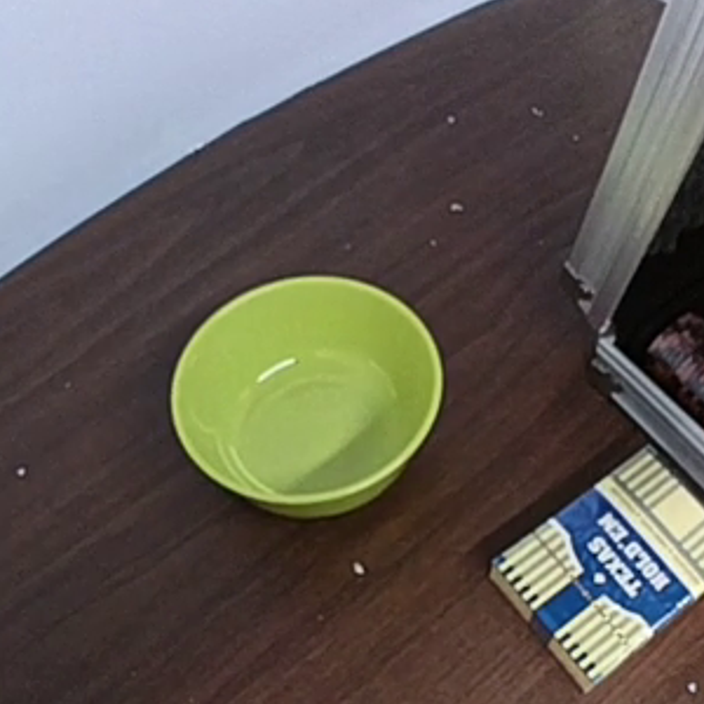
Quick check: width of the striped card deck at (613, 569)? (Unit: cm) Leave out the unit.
6.4
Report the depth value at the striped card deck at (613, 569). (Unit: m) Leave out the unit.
0.313
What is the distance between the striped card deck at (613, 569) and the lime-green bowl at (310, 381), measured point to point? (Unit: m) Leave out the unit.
0.164
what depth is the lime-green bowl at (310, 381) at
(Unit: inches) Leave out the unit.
14.6
